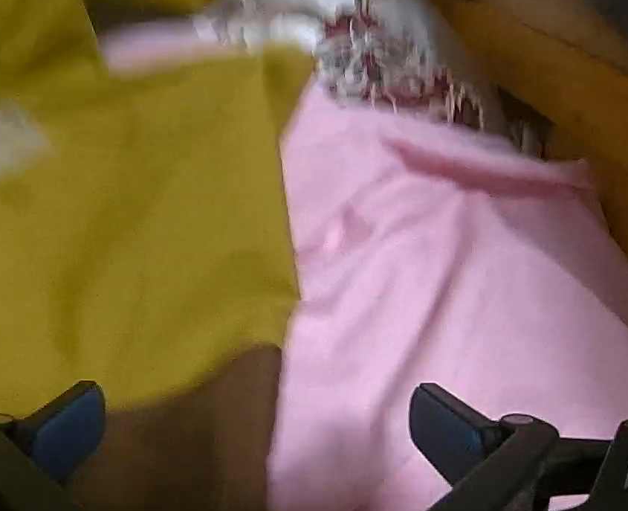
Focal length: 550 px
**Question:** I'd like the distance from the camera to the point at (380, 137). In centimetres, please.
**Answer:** About 28.7 centimetres from the camera.

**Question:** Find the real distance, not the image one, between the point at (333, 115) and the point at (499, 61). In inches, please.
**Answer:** They're about 7.2 inches apart.

